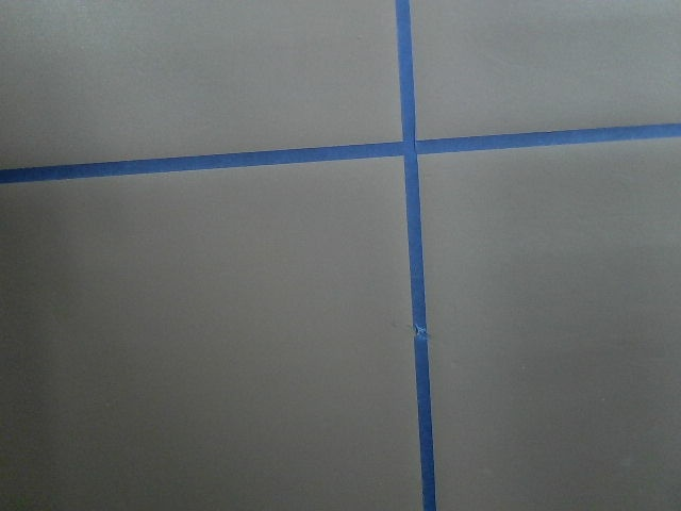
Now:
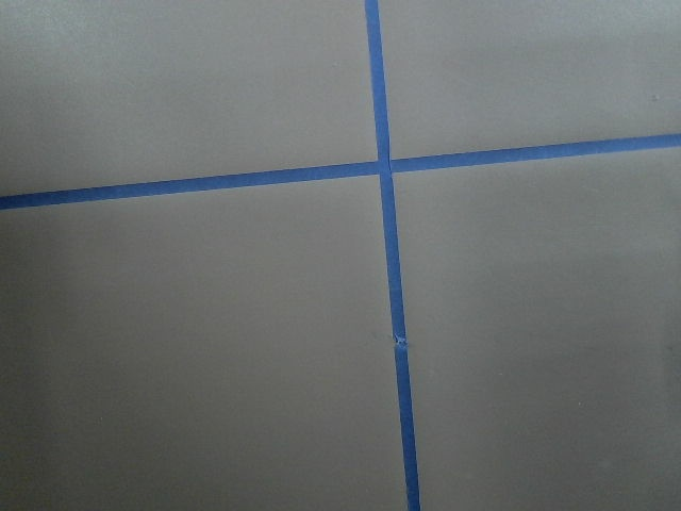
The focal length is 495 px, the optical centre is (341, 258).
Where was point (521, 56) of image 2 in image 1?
[558, 34]
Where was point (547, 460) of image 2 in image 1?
[568, 457]
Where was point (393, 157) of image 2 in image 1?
[418, 137]
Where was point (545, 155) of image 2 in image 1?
[578, 140]
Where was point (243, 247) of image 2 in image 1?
[257, 229]
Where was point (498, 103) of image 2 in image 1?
[531, 83]
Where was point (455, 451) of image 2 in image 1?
[474, 446]
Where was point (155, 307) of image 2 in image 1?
[164, 290]
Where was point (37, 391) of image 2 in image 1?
[39, 375]
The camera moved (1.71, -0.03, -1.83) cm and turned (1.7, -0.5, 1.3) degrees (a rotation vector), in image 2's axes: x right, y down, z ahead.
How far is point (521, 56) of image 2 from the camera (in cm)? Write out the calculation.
Match in image 1: (558, 34)
Lens distortion: small
With the camera's turn undone = (558, 34) rotated by (-1.7, 0.5, -1.3) degrees = (555, 46)
Disparity in x = 555 - 521 = 34 px
Pixels from centre = 555 - 341 = 214 px
Depth = (focal length · move right - pixels from centre · move ahead) / disparity = (495 · 1.71 - 214 · (-1.83)) / 34 = (846.45 - (-391.62)) / 34 = 1238.07 / 34 = 36.4 cm
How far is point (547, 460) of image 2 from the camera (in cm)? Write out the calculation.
Match in image 1: (568, 457)
Lens distortion: small
With the camera's turn undone = (568, 457) rotated by (-1.7, 0.5, -1.3) degrees = (581, 470)
Disparity in x = 581 - 547 = 34 px
Pixels from centre = 581 - 341 = 240 px
Depth = (focal length · move right - pixels from centre · move ahead) / disparity = (495 · 1.71 - 240 · (-1.83)) / 34 = (846.45 - (-439.2)) / 34 = 1285.65 / 34 = 37.8 cm
